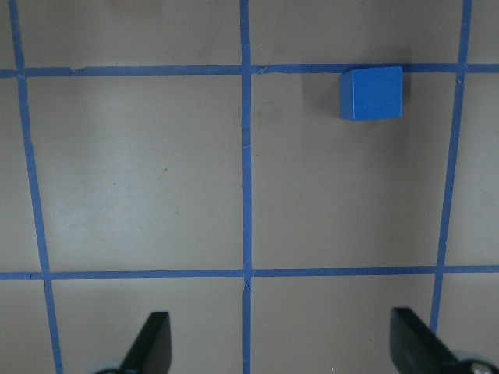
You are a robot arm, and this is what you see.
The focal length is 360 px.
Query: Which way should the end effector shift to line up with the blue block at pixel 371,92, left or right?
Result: Should be right.
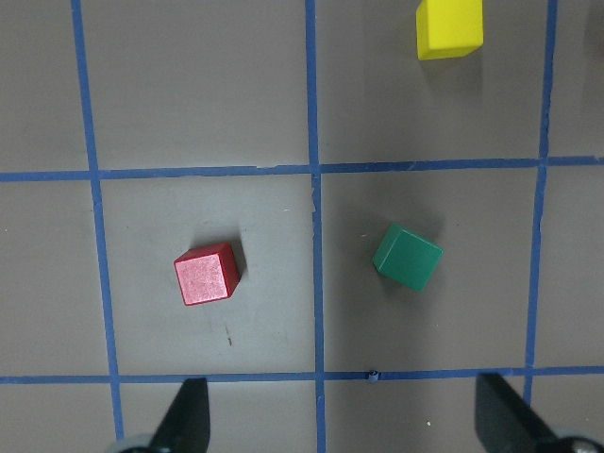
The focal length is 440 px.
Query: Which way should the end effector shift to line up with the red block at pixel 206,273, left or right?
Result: Should be left.
